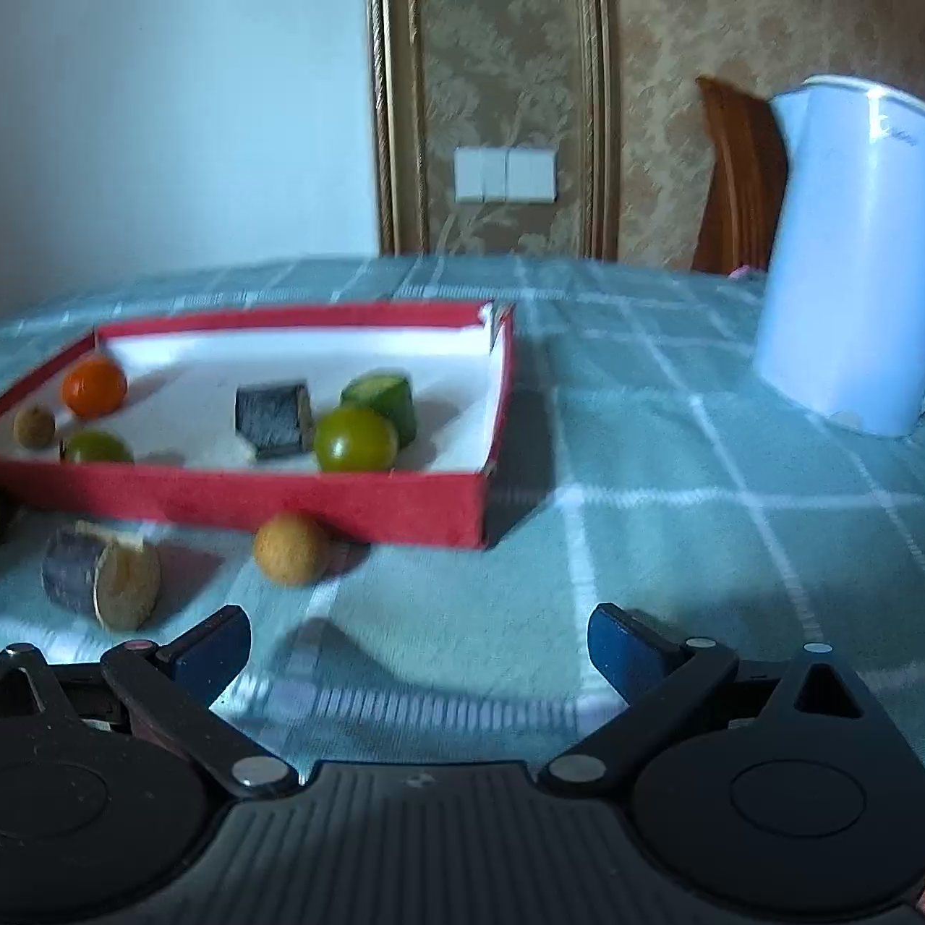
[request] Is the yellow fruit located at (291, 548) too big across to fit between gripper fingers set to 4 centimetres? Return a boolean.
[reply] False
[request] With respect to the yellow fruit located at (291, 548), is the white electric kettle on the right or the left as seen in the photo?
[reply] right
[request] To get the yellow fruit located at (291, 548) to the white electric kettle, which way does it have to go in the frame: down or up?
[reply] up
